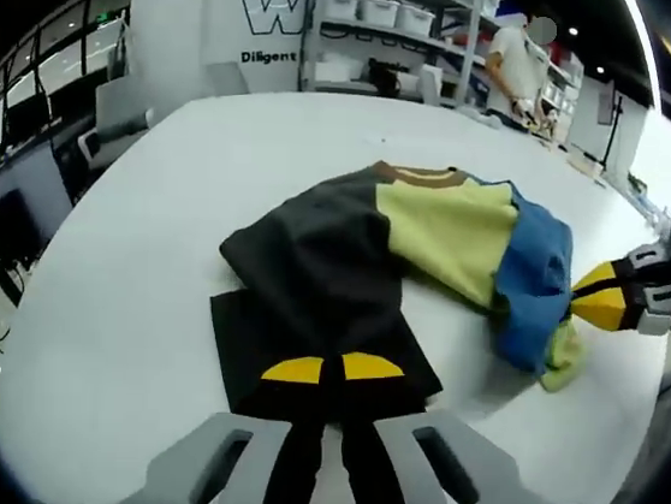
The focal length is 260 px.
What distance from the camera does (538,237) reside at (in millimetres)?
146

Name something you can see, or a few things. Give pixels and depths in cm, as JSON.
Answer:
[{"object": "garment", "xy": [425, 252], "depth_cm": 16.8}, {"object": "white counter", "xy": [124, 313], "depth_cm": 12.6}]

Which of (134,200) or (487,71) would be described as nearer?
(134,200)

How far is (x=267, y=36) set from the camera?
5.546ft

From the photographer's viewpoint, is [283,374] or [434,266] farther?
[434,266]

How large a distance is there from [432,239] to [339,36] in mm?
2709

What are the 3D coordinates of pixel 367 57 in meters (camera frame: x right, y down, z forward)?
(0.340, -2.024, 2.084)

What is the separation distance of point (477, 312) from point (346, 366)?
0.395ft

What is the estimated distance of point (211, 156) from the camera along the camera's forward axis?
309 millimetres

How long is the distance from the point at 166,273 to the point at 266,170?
0.576 feet

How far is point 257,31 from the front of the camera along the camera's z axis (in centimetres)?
162.7

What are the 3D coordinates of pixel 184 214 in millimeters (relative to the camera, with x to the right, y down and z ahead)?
(-143, -34, 210)

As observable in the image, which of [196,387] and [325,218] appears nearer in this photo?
[196,387]

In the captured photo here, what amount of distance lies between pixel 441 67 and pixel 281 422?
11.060 ft

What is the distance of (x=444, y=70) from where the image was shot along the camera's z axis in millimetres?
2284

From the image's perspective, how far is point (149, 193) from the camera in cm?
23.4

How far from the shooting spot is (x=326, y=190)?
0.743 feet

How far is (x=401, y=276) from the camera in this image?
6.92 inches
